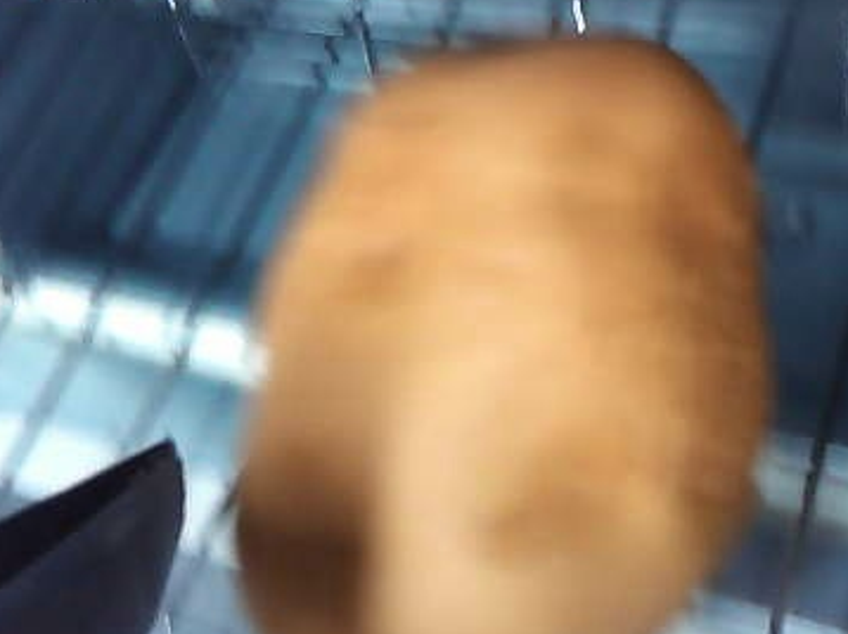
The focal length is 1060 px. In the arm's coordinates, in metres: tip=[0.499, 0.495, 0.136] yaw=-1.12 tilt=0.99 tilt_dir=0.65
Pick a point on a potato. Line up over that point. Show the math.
Potato: at (505, 386)
Spot straight below the gripper: (570, 469)
Gap right in the image ≈ 0.004 m
Gap up in the image ≈ -0.008 m, ignoring height (the point only appears above the landing spot because of the viewpoint)
Image right, in the arm's axes = (cos(yaw), sin(yaw)) = (cos(-1.12), sin(-1.12)) = (0.436, -0.900)
Image up, in the arm's axes = (-sin(yaw), cos(yaw)) = (0.900, 0.436)
Move = gap right × image right + gap up × image up = 0.004 × (0.436, -0.900) + (-0.008) × (0.900, 0.436) = (-0.005, -0.007) m
Target = tip + move = (0.499, 0.495) + (-0.005, -0.007) = (0.494, 0.488) m
Length of the move = √((-0.005)² + (-0.007)²) = 0.009 m
Lined up to begin with (within 0.02 m)? 0.009 < 0.02, so yes
